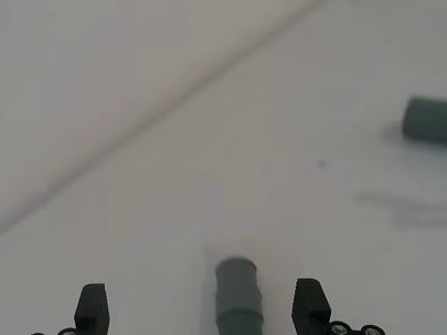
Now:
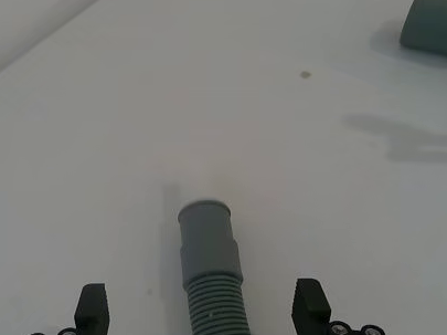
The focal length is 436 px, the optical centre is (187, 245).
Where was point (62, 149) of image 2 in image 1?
[127, 229]
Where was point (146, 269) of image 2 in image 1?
[188, 317]
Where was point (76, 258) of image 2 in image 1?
[134, 309]
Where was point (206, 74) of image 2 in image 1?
[241, 169]
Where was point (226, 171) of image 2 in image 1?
[255, 242]
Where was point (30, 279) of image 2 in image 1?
hidden
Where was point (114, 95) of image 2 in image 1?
[168, 188]
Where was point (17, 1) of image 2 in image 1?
[99, 124]
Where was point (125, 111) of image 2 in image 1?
[176, 199]
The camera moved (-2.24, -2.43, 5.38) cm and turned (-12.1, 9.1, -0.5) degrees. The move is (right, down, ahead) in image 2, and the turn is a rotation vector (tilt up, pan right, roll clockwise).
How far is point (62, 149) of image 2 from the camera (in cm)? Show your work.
In image 1: (127, 229)
Lens distortion: small
With the camera's turn undone = (127, 229) rotated by (12.1, -9.1, 0.5) degrees = (51, 131)
Disparity in y = 131 - 149 = -18 px
Pixels from centre = 131 - 245 = -114 px
Depth = (focal length · move down - pixels from centre · move ahead) / disparity = (436 · (-2.43) - (-114) · 5.38) / (-18) = (-1059.48 - (-613.32)) / (-18) = -446.16 / (-18) = 24.8 cm
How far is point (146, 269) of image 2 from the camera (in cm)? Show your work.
In image 1: (188, 317)
Lens distortion: small
With the camera's turn undone = (188, 317) rotated by (12.1, -9.1, 0.5) degrees = (118, 224)
Disparity in y = 224 - 269 = -45 px
Pixels from centre = 224 - 245 = -21 px
Depth = (focal length · move down - pixels from centre · move ahead) / disparity = (436 · (-2.43) - (-21) · 5.38) / (-45) = (-1059.48 - (-112.98)) / (-45) = -946.5 / (-45) = 21.0 cm
